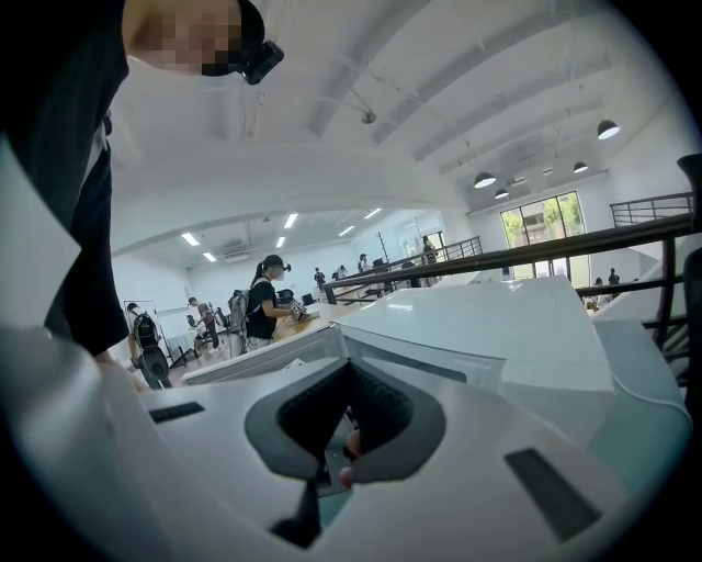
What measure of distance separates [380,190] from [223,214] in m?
2.874

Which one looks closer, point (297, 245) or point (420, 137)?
point (420, 137)

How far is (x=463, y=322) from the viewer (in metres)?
0.207

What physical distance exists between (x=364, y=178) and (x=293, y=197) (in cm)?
155.2

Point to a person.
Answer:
(263, 303)

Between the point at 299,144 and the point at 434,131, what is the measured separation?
9.855 feet

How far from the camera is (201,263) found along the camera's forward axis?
3789mm

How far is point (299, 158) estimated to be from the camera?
2408 mm

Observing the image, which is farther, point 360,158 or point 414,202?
point 414,202

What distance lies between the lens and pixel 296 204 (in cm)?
235.1

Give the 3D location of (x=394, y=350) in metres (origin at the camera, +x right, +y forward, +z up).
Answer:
(0.066, 0.240, -0.114)

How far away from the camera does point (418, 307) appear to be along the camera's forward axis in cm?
32.4

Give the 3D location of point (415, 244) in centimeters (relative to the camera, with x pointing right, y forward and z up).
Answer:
(183.3, 457.1, 95.9)

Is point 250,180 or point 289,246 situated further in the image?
point 289,246

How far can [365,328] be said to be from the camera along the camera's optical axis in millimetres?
297

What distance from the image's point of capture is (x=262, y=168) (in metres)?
2.109

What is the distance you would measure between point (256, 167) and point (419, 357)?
301.9 centimetres

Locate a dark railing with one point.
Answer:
(528, 254)

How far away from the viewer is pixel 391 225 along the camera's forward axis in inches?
193.99
